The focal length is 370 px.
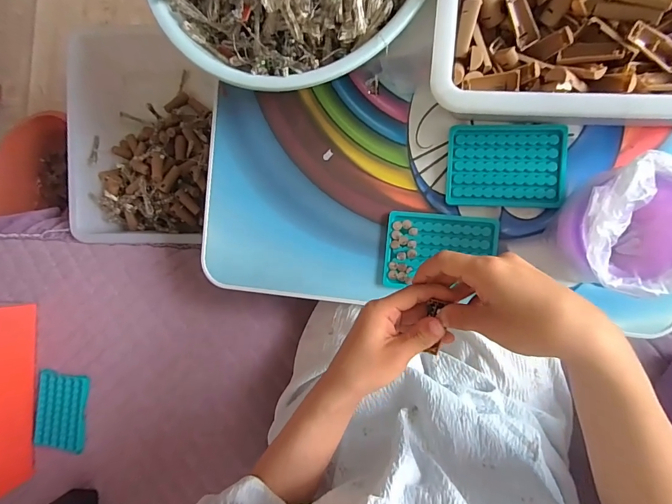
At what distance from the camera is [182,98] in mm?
719

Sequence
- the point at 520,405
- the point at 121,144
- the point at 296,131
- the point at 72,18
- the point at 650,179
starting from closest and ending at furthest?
the point at 650,179
the point at 520,405
the point at 296,131
the point at 121,144
the point at 72,18

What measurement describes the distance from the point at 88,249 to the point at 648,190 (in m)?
0.762

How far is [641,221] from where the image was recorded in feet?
1.247

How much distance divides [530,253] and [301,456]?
0.338 meters

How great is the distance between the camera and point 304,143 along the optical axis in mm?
489

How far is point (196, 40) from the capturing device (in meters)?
0.422

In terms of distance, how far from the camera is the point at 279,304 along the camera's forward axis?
1.860ft

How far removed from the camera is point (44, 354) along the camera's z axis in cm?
60.8

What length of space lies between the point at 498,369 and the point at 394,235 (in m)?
0.199

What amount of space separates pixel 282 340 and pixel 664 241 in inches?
18.76

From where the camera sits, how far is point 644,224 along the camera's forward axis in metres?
0.378

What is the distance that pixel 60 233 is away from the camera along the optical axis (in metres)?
0.660

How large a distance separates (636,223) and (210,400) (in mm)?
609

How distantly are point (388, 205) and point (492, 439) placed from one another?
0.282m

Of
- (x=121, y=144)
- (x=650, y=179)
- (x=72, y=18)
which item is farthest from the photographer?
(x=72, y=18)

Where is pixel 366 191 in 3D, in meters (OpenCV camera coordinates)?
(0.039, -0.078, 0.479)

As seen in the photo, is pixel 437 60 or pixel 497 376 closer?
pixel 437 60

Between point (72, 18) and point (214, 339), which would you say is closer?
point (214, 339)

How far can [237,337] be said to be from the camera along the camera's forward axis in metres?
0.574

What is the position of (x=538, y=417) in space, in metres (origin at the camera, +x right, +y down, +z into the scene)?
(0.233, 0.190, 0.427)

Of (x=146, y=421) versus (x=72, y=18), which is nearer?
(x=146, y=421)

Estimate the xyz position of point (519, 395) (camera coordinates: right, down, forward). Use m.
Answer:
(0.215, 0.168, 0.434)
